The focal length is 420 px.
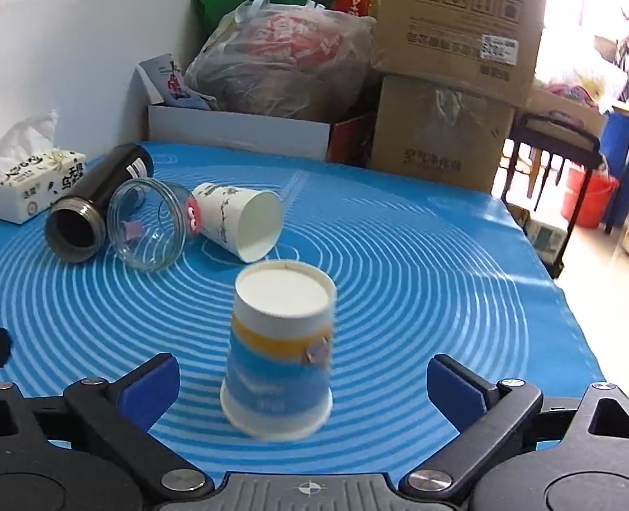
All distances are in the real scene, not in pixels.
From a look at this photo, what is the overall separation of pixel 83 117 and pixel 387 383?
2.014ft

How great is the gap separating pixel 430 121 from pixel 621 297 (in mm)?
1336

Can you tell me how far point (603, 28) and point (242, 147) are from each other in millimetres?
2598

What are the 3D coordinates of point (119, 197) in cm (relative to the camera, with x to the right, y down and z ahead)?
(-17.7, -5.4, 34.8)

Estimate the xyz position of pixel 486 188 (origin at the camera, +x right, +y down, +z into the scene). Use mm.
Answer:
(320, -125, 728)

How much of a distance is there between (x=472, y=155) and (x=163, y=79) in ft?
1.897

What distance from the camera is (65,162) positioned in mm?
458

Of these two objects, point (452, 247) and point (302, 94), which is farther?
point (302, 94)

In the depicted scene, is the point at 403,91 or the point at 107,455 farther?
the point at 403,91

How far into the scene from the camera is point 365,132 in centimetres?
84.2

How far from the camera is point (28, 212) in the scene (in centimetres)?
41.0

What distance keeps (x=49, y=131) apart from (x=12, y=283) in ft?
0.840

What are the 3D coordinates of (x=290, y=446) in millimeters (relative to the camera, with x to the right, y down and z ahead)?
(-14, 110, 223)

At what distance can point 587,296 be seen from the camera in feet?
4.489

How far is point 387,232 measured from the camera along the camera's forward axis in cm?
49.6

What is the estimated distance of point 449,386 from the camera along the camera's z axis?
0.119m

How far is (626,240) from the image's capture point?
1832 mm

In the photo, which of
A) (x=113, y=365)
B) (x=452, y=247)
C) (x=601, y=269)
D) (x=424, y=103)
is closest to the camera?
(x=113, y=365)

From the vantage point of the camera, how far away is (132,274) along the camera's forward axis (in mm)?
353

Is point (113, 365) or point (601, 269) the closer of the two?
point (113, 365)

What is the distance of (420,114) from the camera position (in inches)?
27.62

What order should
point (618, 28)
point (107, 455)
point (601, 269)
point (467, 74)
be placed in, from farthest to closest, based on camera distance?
point (618, 28)
point (601, 269)
point (467, 74)
point (107, 455)

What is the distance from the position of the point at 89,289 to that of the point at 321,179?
0.398 metres
